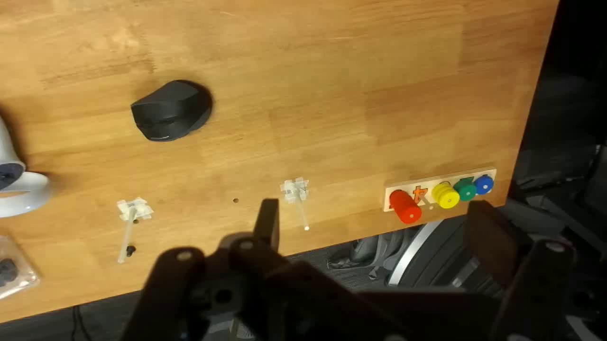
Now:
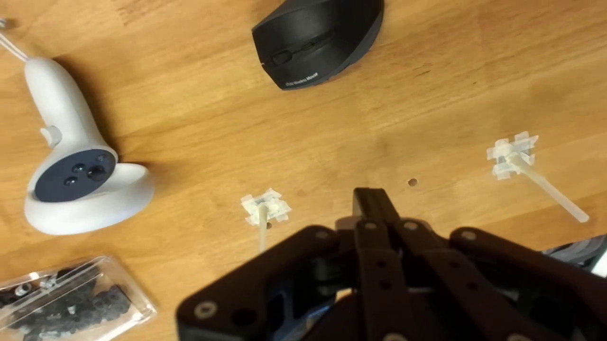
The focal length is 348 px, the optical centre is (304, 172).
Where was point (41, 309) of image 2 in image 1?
out of view
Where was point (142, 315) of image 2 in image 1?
[28, 283]
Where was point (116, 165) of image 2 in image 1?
[23, 172]
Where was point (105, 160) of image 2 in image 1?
[15, 169]
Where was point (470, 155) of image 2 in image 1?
[270, 187]
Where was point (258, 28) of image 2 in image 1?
[135, 106]
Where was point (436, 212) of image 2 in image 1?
[252, 220]
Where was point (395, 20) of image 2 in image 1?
[220, 110]
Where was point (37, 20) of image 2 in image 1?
out of view
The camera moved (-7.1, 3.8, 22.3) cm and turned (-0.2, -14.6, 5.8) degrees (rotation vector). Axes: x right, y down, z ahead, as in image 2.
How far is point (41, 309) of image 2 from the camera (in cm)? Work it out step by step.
In image 1: out of view, so can't triangulate
Estimated depth ≈ 40.5 cm
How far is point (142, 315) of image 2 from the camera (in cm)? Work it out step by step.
In image 1: (28, 283)
Lens distortion: small
With the camera's turn undone = (28, 283) rotated by (0.2, 14.6, -5.8) degrees = (161, 286)
Parallax in y = 286 − 315 = -29 px
Pixels from centre = 286 − 172 = 114 px
Depth = (focal length × move down − pixels from centre × move ahead) / parallax = (348 × 3.8 − 114 × 22.3) / (-29) = (1322.4 − 2542.2) / (-29) = -1219.8 / (-29) = 42.1 cm
